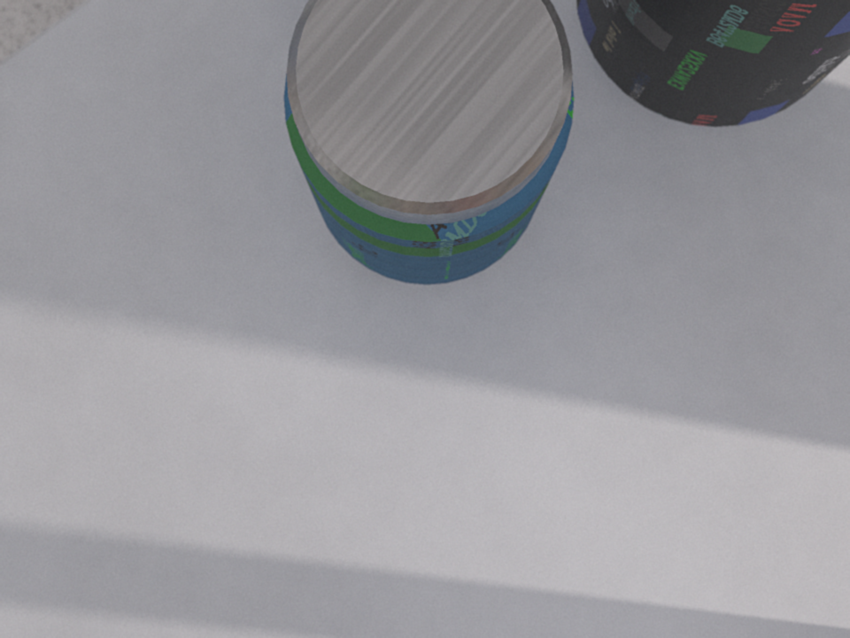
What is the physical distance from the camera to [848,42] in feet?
0.924

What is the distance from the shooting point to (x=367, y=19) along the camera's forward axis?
0.827 feet

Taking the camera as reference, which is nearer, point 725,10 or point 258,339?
point 725,10

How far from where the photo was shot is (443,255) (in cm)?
28.9

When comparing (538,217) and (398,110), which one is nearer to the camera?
(398,110)

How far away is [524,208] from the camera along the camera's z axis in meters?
0.273

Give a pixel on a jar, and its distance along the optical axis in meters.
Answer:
(428, 127), 0.250 meters

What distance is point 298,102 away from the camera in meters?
0.251

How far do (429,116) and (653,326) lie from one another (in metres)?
0.119

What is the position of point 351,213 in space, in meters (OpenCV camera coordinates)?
(-0.015, -0.022, 0.268)

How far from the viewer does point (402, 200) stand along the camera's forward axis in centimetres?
24.9

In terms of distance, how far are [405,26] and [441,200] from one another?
0.115 ft

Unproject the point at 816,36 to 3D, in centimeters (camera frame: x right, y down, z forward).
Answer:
(8.1, -5.8, 27.0)

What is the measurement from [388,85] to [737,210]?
5.24 inches

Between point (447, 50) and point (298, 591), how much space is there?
0.505 feet

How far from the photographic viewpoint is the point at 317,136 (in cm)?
25.0

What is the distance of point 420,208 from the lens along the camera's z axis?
250mm

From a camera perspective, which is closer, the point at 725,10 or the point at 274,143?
the point at 725,10
